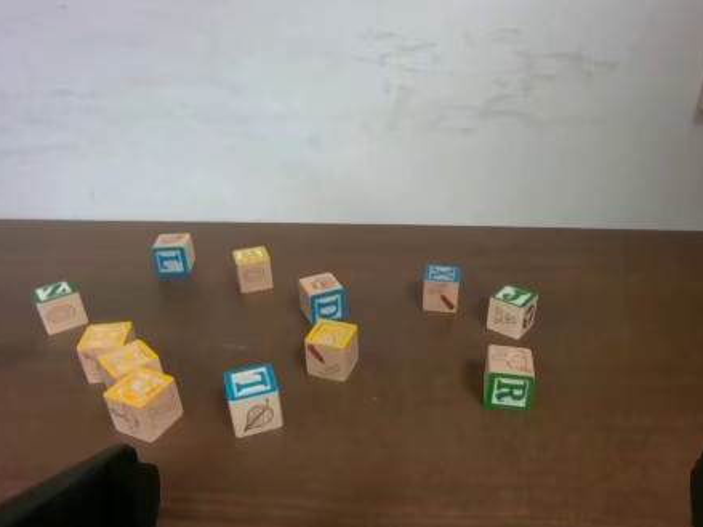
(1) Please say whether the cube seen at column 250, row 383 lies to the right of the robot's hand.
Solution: Nope
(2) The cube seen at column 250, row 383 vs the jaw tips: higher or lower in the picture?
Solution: Higher
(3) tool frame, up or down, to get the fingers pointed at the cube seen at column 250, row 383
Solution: down
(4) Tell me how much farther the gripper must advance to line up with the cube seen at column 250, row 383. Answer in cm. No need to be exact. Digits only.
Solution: 20
